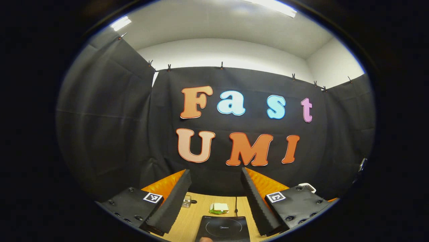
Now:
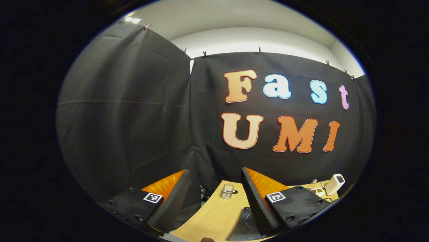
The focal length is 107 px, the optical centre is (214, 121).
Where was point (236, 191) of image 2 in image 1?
[194, 201]
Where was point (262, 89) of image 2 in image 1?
[216, 106]
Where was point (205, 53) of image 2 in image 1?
[169, 66]
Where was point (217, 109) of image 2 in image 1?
[172, 124]
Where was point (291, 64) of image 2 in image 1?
[251, 79]
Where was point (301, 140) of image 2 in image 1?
[255, 155]
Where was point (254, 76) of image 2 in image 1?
[210, 92]
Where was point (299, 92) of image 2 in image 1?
[254, 108]
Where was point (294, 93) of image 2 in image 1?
[248, 109]
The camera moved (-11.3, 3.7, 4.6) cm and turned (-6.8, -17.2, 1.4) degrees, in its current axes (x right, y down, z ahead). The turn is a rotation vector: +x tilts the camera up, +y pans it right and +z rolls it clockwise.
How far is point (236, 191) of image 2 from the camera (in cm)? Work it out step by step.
In image 1: (194, 201)
Lens distortion: too large to triangulate
Depth ≈ 64.8 cm
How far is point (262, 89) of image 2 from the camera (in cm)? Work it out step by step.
In image 1: (216, 106)
Lens distortion: too large to triangulate
Depth ≈ 72.7 cm
